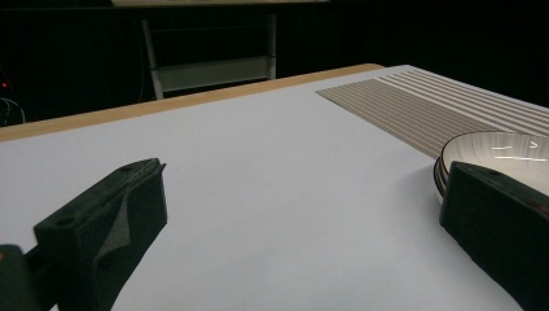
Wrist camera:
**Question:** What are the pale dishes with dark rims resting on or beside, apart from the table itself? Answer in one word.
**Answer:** Placemat

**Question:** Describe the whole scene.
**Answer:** A white tabletop with a wooden edge fills most of the view, with a striped mat and some pale, dark-rimmed dishes on the right. Two dark gripper fingers reach in from the lower left and right. The background is dark, with a light metal frame standing behind the table.

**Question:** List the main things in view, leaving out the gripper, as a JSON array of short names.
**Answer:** ["white table", "striped placemat", "stacked dishes", "metal frame"]

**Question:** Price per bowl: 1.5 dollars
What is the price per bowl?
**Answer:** 1.5 dollars

**Question:** Can you tell how far the plate at <497, 152> is from the camera?
**Answer:** approximately 0.298 m

**Question:** Depth estimate for the spot at pixel <469, 62>, please.
**Answer:** approximately 0.776 m

